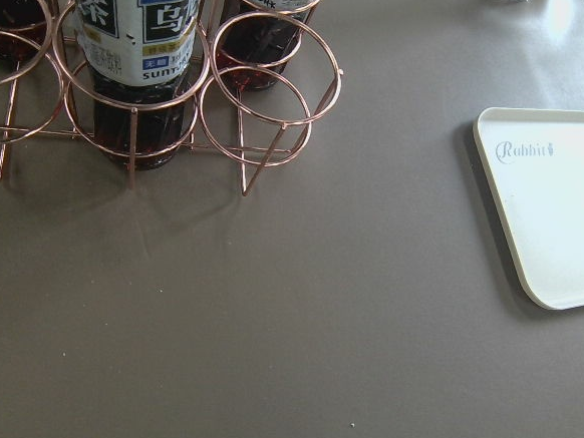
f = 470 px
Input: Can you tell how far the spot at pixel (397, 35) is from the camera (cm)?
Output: 51.4 cm.
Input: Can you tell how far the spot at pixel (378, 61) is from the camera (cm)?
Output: 49.1 cm.
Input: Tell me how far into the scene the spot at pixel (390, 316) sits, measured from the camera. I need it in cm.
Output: 39.6 cm.
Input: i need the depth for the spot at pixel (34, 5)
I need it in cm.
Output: 32.3 cm.
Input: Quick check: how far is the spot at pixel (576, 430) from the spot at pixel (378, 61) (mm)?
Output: 400 mm.
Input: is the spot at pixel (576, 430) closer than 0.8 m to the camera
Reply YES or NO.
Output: YES.
